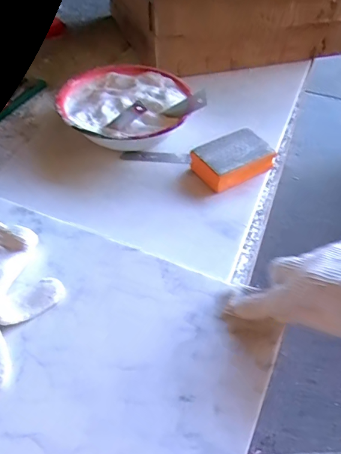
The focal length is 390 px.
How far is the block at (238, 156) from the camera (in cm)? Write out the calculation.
Endpoints: (196, 175), (267, 144)
Real size ≈ 9.8 cm
Apparent size = √((267 − 196)² + (175 − 144)²) = 77 px
Distance = focal length × real size / apparent size = 390 × 9.8 / 77 = 49.6 cm
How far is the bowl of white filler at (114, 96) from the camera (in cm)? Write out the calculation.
Endpoints: (57, 94), (190, 94)
Real size ≈ 17.9 cm
Apparent size = 190 − 57 = 133 px
Distance = focal length × real size / apparent size = 390 × 17.9 / 133 = 52.5 cm
